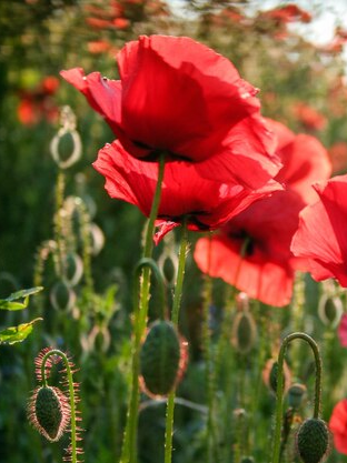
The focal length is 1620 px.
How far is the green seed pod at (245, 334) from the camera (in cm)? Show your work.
Endpoints: (243, 311), (243, 353)
True size ~ 2.1 cm
Apparent size = 353 - 311 = 42 px
Depth = focal length * true size / apparent size = 1620 * 2.1 / 42 = 81.0 cm
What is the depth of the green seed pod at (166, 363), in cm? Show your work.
Endpoints: (170, 321), (155, 397)
True size ~ 2.5 cm
Apparent size = sqrt((170 - 155)**2 + (397 - 321)**2) = 77 px
Depth = focal length * true size / apparent size = 1620 * 2.5 / 77 = 52.6 cm
